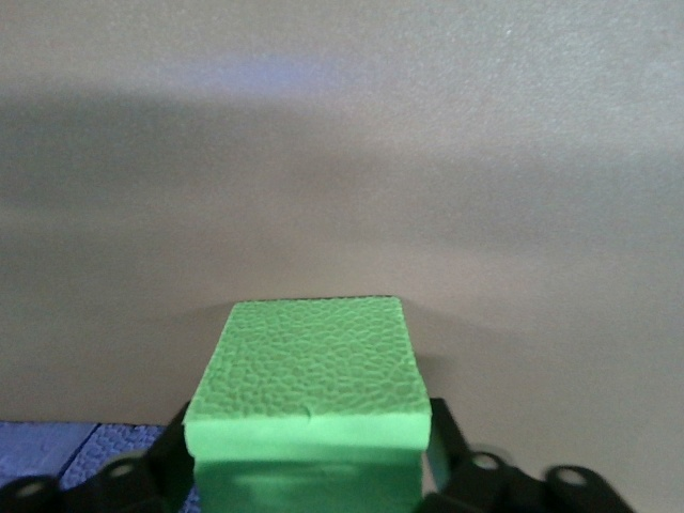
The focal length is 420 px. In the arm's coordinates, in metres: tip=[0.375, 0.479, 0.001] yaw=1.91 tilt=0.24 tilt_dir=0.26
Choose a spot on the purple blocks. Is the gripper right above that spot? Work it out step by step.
Purple blocks: at (64, 449)
Going straight down, the gripper lands at: (317, 401)
Offset right in the picture ≈ -0.098 m
Offset up in the picture ≈ -0.011 m
Picture right, in the arm's axes = (cos(yaw), sin(yaw)) = (cos(1.91), sin(1.91)) = (-0.333, 0.943)
Picture up, in the arm's axes = (-sin(yaw), cos(yaw)) = (-0.943, -0.333)
Move = offset right × picture right + offset up × picture up = -0.098 × (-0.333, 0.943) + (-0.011) × (-0.943, -0.333) = (0.043, -0.089) m
Target = tip + move = (0.375, 0.479) + (0.043, -0.089) = (0.418, 0.390) m
Length of the move = √(0.043² + (-0.089)²) = 0.099 m
Lined up (within 0.02 m)? 0.099 ≥ 0.02, so no
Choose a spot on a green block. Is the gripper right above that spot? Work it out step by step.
Green block: at (308, 374)
Going straight down, the gripper lands at: (317, 401)
Offset right in the picture ≈ 0.002 m
Offset up in the picture ≈ 0.045 m
Picture right, in the arm's axes = (cos(yaw), sin(yaw)) = (cos(1.91), sin(1.91)) = (-0.333, 0.943)
Picture up, in the arm's axes = (-sin(yaw), cos(yaw)) = (-0.943, -0.333)
Move = offset right × picture right + offset up × picture up = 0.002 × (-0.333, 0.943) + 0.045 × (-0.943, -0.333) = (-0.043, -0.013) m
Target = tip + move = (0.375, 0.479) + (-0.043, -0.013) = (0.332, 0.466) m
Length of the move = √((-0.043)² + (-0.013)²) = 0.045 m
Lined up (within 0.02 m)? 0.045 ≥ 0.02, so no
